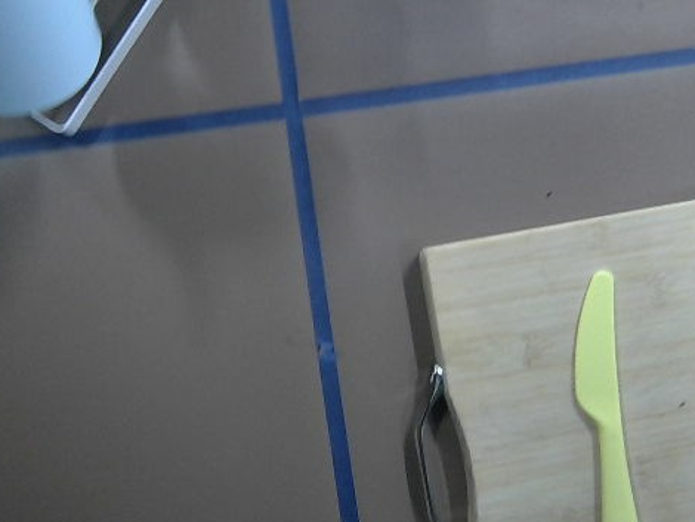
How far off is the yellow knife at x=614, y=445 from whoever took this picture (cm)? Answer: The yellow knife at x=614, y=445 sits about 36.5 cm away.
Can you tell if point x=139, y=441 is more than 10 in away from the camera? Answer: Yes
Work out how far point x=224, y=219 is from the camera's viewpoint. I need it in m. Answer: Looks like 0.373 m.
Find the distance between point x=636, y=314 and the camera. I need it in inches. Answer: Depth: 14.6 in.
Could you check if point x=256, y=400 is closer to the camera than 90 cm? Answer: Yes
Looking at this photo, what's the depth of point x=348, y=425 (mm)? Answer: Roughly 375 mm.
